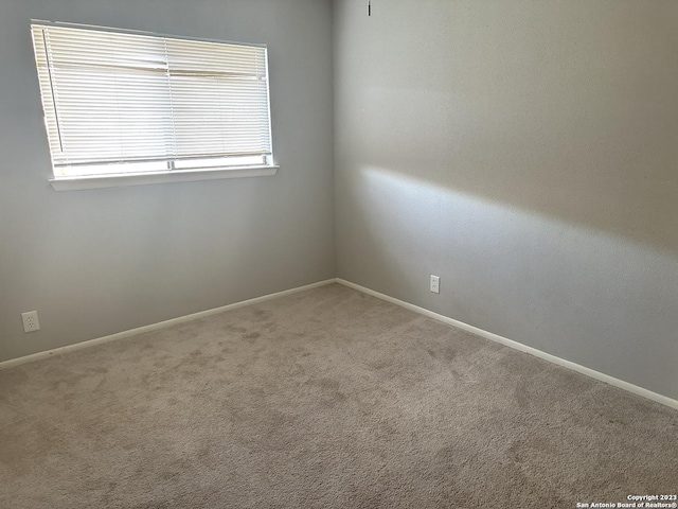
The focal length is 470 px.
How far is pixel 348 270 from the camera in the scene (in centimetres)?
403

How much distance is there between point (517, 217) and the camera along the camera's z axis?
8.95 ft

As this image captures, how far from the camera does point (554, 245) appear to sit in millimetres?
2586

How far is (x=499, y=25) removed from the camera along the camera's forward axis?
8.54 ft

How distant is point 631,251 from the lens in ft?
7.52

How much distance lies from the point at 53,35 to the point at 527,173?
8.93 feet

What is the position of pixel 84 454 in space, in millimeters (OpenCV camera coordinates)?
(-1072, 840, 1991)

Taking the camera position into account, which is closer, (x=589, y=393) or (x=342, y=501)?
(x=342, y=501)

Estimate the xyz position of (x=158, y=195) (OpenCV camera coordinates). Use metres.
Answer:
(-1.18, -0.38, 3.10)

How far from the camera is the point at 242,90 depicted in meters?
3.34

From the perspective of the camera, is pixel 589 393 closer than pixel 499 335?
Yes

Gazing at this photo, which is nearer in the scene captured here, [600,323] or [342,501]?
[342,501]

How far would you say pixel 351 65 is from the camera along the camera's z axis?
3.56m

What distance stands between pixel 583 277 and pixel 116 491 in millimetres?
2375

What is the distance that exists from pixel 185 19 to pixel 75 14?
634 millimetres

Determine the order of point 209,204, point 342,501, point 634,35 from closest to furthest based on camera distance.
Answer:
1. point 342,501
2. point 634,35
3. point 209,204

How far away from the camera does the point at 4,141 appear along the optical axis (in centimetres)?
254

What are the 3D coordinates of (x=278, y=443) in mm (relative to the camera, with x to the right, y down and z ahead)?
(-263, 815, 2039)

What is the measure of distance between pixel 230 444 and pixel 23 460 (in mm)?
841

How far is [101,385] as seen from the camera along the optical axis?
2531 millimetres

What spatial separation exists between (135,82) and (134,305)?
4.65ft

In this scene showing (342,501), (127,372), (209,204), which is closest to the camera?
(342,501)

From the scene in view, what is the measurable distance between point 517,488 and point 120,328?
2.52 meters
